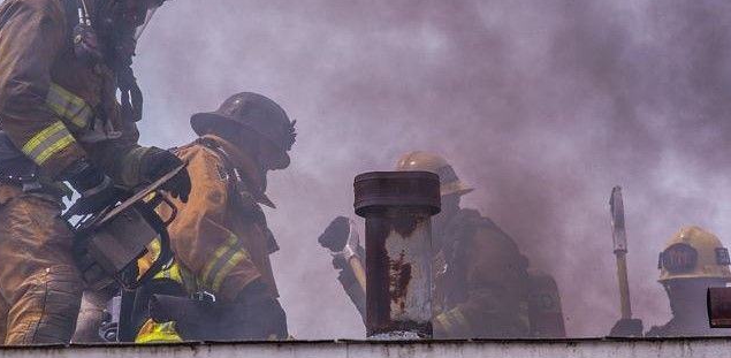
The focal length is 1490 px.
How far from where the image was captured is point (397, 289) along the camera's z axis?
7.22 m

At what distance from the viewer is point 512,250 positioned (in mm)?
13386

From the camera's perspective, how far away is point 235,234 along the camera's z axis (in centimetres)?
1195

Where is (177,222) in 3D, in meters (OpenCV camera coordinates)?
(-1.47, 0.34, 11.78)

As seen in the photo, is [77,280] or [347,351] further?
[77,280]

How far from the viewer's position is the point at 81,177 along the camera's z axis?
33.6 feet

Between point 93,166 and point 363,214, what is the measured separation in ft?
11.1

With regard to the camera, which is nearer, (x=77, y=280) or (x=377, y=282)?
(x=377, y=282)

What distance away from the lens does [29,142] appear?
9.74 m

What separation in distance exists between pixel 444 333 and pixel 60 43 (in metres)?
4.44

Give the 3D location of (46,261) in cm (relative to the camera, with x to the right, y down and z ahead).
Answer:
(-208, 54, 981)

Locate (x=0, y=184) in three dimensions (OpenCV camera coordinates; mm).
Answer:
(-2423, 37, 9984)

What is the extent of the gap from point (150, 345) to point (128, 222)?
14.9 ft

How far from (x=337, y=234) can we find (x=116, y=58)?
4.30m

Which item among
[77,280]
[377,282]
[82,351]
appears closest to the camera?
[82,351]

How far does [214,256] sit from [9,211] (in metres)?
2.12

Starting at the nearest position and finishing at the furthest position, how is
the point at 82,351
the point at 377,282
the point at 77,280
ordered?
the point at 82,351 < the point at 377,282 < the point at 77,280

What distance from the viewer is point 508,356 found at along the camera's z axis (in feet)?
18.9

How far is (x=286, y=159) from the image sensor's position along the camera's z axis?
1341cm

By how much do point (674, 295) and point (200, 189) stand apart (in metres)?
9.83

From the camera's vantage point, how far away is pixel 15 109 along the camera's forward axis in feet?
32.0

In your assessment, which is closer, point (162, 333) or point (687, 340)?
point (687, 340)

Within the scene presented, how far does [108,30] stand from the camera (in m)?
10.9
